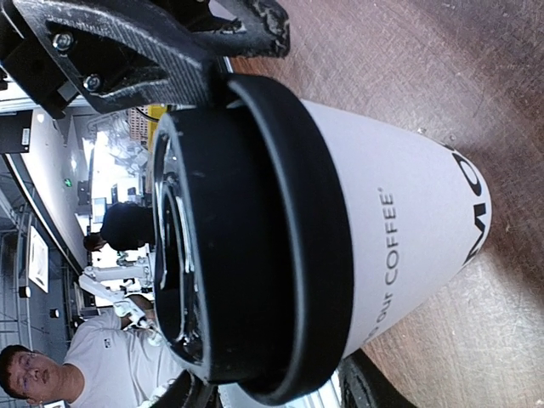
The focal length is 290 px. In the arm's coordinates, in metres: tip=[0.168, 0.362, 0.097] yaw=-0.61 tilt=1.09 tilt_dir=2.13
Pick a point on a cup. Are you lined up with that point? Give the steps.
Cup: at (312, 220)
Going straight down, the gripper lands at: (427, 294)
Offset right in the image ≈ 0.039 m, ignoring height (the point only appears left of the landing spot because of the viewpoint)
Offset up in the image ≈ 0.054 m
Image right, in the arm's axes = (cos(yaw), sin(yaw)) = (cos(-0.61), sin(-0.61)) = (0.820, -0.573)
Image up, in the arm's axes = (-sin(yaw), cos(yaw)) = (0.573, 0.820)
Move = offset right × image right + offset up × image up = 0.039 × (0.820, -0.573) + 0.054 × (0.573, 0.820) = (0.063, 0.022) m
Goal = tip + move = (0.168, 0.362) + (0.063, 0.022) = (0.231, 0.384) m
Distance to move = √(0.063² + 0.022²) = 0.067 m
Lined up (within 0.02 m)? 0.067 ≥ 0.02, so no
